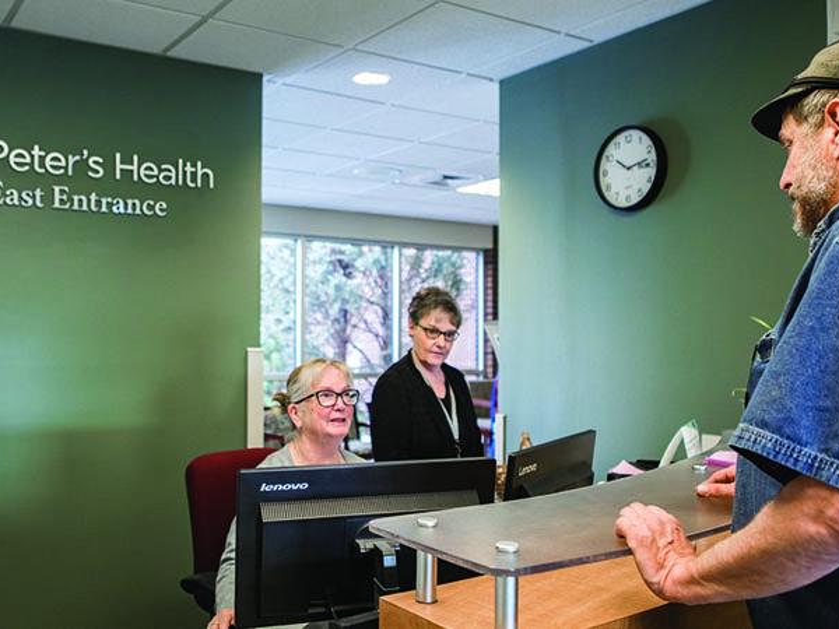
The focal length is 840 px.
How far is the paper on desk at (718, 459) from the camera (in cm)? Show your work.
Opposite edges: (703, 460), (736, 459)
Actual span: about 6.3 cm
Span in the image = sqrt((736 - 703)^2 + (460 - 459)^2) = 33 px
Distance = focal length * actual span / span in the image = 840 * 6.3 / 33 = 160.4 cm
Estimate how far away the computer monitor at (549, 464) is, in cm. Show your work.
Opposite edges: (506, 475), (593, 456)
Actual span: about 19.6 cm
Span in the image = sqrt((593 - 506)^2 + (475 - 456)^2) = 89 px
Distance = focal length * actual span / span in the image = 840 * 19.6 / 89 = 185.0 cm
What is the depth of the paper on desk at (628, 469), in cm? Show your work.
Opposite edges: (608, 470), (644, 470)
Actual span: about 11.5 cm
Span in the image = 644 - 608 = 36 px
Distance = focal length * actual span / span in the image = 840 * 11.5 / 36 = 268.3 cm
